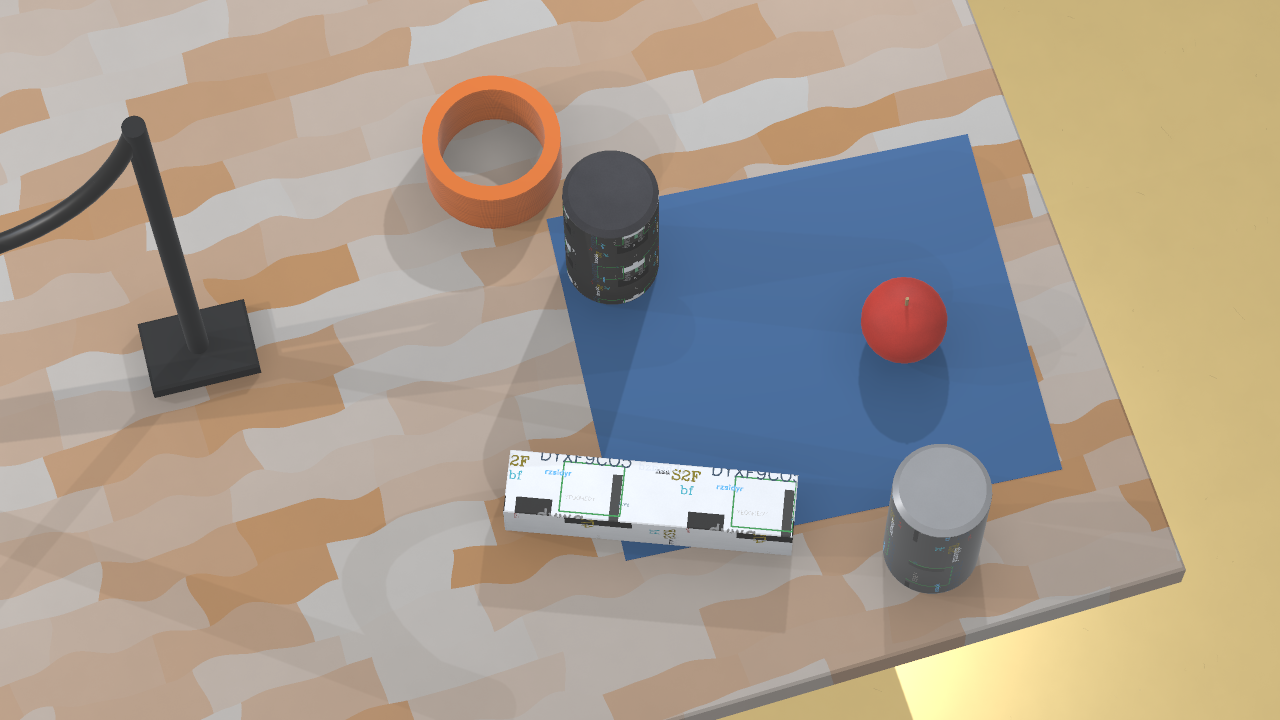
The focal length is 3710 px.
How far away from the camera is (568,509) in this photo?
2529 millimetres

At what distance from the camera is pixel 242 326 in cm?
260.8

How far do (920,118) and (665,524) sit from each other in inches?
14.84

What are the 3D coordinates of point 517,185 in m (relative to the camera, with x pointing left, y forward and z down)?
(0.086, 2.612, -0.123)

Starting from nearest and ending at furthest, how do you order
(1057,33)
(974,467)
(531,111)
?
(974,467) < (531,111) < (1057,33)

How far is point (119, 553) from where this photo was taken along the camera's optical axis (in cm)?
255.9

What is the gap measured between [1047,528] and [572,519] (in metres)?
0.329

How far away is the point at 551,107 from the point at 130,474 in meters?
0.394

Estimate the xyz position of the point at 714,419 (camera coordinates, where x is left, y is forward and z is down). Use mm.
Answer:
(-52, 2595, 42)

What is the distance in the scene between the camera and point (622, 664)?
2.527 metres

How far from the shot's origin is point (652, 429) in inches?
102.05

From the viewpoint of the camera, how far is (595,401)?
2.600 metres

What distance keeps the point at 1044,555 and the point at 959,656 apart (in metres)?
0.967

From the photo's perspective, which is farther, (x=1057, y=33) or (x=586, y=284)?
(x=1057, y=33)

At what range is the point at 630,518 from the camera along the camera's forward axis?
252.6 cm

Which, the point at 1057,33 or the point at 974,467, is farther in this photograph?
the point at 1057,33

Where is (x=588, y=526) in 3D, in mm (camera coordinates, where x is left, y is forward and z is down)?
(35, 2540, 114)

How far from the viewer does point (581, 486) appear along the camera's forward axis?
2.535m

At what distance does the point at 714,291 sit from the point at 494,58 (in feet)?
0.802

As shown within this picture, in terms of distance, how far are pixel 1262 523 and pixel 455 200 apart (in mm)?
1216

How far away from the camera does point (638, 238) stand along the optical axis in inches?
99.77

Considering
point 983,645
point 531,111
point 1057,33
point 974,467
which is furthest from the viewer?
point 1057,33
